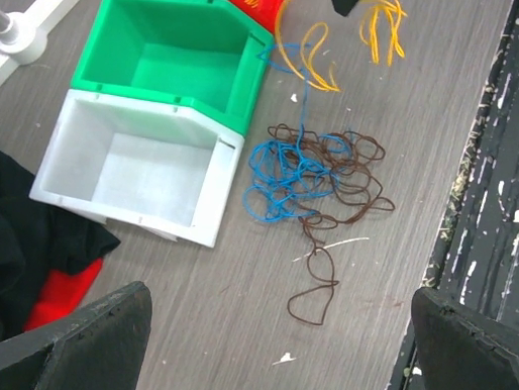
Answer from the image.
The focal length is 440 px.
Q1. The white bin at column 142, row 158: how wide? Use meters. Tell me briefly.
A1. Just about 0.119 metres.

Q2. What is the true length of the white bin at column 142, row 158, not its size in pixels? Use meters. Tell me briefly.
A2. It's 0.185 metres long.

